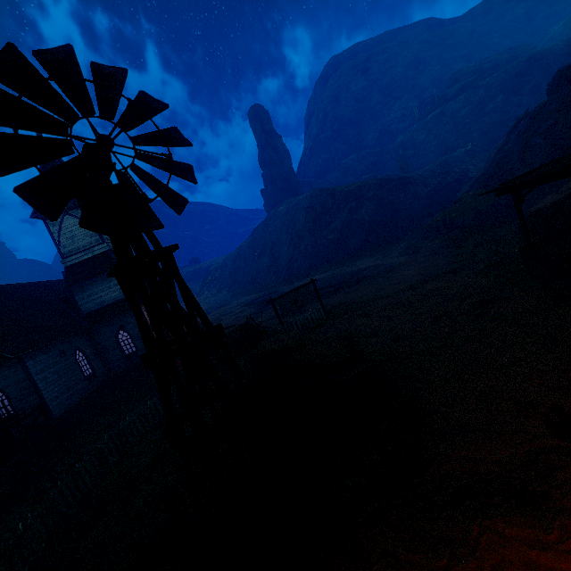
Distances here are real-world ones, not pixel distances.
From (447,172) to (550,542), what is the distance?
172 feet

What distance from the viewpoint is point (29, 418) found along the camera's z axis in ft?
49.8

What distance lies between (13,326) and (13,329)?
519 mm

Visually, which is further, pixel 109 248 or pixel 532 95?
pixel 532 95

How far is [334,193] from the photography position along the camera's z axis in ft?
159

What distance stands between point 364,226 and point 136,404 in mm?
34828

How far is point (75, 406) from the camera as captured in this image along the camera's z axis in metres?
16.8

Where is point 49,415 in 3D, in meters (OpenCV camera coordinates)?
(-12.58, 6.92, 15.22)

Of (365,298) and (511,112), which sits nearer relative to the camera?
(365,298)

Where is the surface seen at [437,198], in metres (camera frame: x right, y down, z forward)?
(21.01, -12.02, 39.44)

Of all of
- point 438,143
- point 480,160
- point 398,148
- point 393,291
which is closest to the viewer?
point 393,291

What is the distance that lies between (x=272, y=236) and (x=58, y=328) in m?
46.2

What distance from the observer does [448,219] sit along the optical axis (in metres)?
25.8

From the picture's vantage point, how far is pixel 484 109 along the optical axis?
52875 mm

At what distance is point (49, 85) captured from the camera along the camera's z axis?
3842 millimetres

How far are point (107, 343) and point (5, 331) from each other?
6.01m

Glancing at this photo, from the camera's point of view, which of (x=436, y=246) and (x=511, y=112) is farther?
(x=511, y=112)

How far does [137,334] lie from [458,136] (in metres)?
65.3

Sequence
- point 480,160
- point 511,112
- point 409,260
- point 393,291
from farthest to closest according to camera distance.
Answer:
point 511,112
point 480,160
point 409,260
point 393,291

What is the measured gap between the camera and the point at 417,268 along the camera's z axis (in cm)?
1931

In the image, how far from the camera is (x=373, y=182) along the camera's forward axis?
44.7m

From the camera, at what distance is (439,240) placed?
24.6 metres

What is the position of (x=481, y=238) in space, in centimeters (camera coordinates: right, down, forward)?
(1385, -331, 2019)
